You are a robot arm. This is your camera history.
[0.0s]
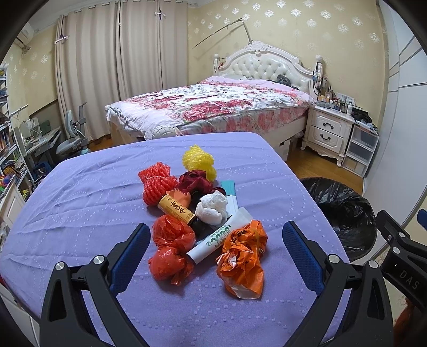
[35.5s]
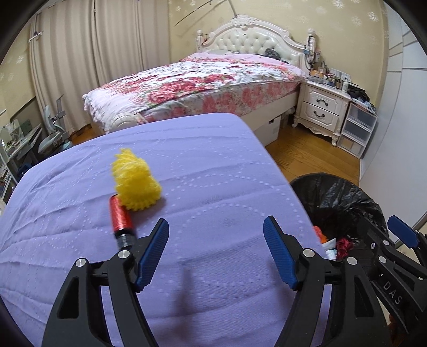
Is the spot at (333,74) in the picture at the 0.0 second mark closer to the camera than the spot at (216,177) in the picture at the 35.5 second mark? No.
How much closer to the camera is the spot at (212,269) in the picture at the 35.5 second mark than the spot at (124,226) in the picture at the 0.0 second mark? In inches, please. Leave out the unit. 3.4
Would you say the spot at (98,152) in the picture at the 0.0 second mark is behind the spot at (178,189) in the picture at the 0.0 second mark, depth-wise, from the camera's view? Yes.
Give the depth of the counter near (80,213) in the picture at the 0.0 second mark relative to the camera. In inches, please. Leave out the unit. 8.9
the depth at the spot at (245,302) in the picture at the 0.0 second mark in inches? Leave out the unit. 5.2
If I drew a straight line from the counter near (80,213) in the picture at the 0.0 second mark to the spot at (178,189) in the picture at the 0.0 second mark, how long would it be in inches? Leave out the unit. 8.2
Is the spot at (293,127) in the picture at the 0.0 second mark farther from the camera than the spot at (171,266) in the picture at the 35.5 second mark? Yes.
